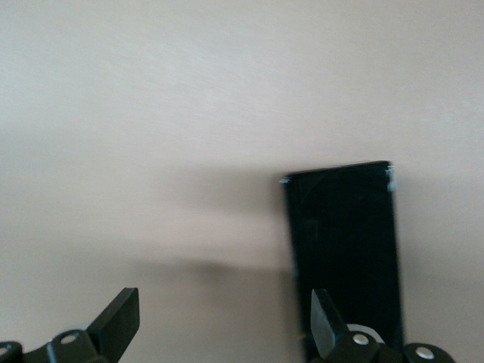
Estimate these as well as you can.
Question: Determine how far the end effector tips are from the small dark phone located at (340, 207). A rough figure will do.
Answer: ~86 mm

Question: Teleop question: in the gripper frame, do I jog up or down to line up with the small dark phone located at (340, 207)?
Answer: up

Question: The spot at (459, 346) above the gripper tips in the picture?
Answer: no

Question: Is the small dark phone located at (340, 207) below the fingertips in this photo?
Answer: no

